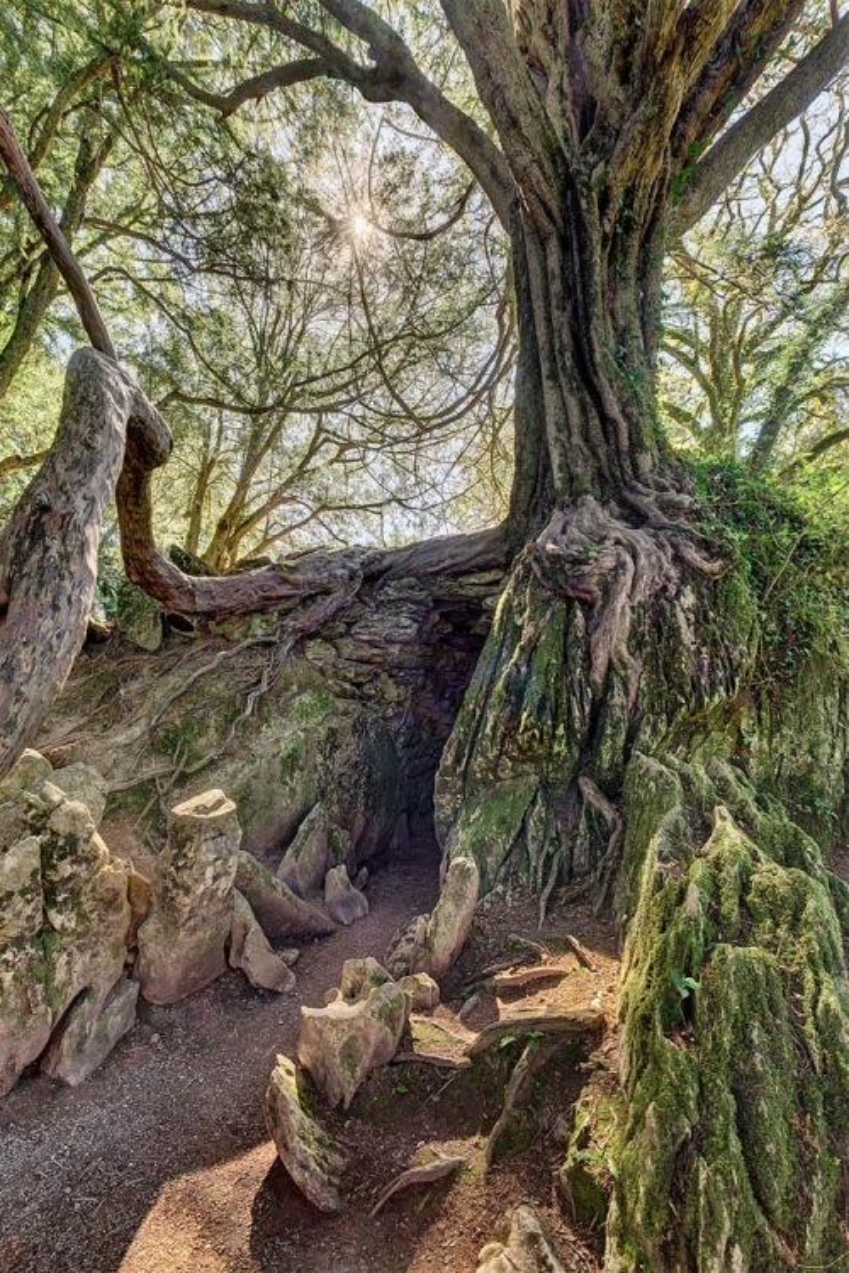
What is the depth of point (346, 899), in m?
3.51
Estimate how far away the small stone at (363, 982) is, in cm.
229.3
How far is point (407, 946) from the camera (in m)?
2.70
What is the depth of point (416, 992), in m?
2.42
